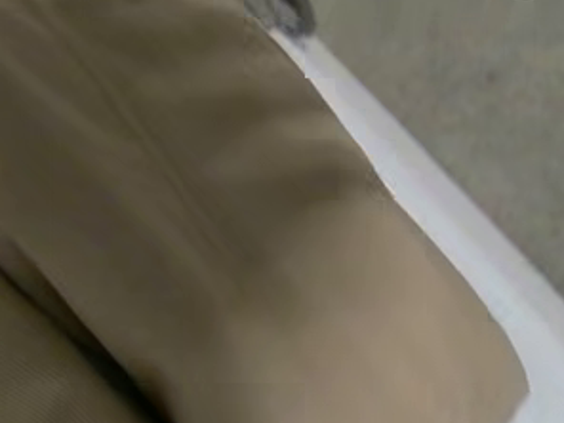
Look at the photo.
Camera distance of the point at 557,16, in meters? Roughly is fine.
around 0.77 meters
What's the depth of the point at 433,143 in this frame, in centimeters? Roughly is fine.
around 83 centimeters
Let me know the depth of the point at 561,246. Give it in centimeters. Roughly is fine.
around 74 centimeters
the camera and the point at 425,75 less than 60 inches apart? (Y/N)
Y
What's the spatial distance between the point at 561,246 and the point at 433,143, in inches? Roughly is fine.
around 7 inches
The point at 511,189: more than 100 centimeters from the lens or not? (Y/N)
N
